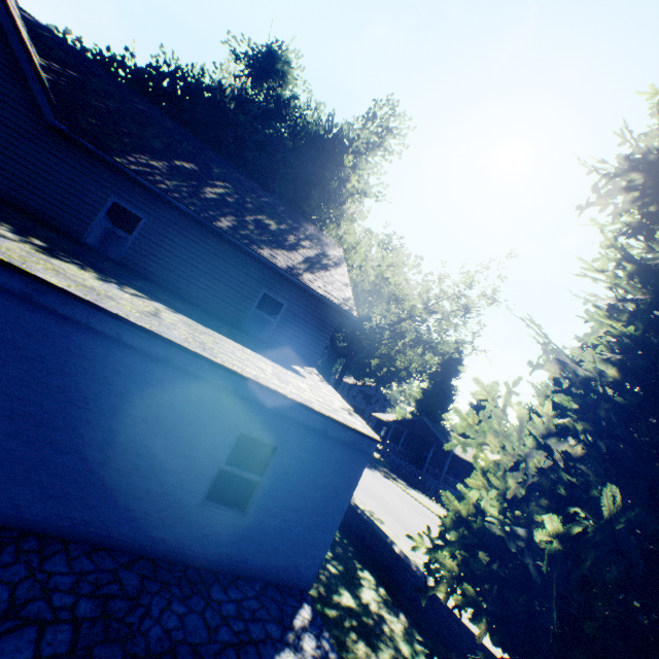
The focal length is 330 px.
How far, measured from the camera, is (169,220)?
1009cm

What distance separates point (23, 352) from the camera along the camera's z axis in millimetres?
4871

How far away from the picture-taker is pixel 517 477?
534 centimetres

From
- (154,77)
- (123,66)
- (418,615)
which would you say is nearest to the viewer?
(418,615)

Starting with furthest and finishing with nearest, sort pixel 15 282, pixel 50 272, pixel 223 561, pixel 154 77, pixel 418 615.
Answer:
pixel 154 77
pixel 418 615
pixel 223 561
pixel 50 272
pixel 15 282

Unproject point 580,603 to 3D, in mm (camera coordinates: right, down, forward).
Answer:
(3897, 4265, 5121)

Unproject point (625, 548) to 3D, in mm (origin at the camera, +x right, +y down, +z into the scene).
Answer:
(3029, 2239, 3371)

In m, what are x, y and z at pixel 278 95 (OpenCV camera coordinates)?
(-3.63, -16.67, 23.45)

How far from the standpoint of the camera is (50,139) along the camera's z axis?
8.81 metres

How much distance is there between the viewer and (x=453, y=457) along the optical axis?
130 feet

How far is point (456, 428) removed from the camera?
663cm

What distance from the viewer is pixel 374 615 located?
7336 millimetres

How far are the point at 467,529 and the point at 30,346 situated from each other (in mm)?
6898

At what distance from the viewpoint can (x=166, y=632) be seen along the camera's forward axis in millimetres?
4492

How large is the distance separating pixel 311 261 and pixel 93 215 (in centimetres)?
743

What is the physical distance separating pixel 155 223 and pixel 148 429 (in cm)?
688

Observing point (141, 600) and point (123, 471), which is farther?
point (123, 471)

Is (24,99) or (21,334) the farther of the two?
(24,99)

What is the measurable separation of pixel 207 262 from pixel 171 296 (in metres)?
1.83

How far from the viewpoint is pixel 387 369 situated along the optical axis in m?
55.1

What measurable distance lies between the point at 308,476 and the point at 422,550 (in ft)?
32.5

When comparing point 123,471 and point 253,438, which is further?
point 253,438

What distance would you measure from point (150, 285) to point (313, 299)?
5.36 metres
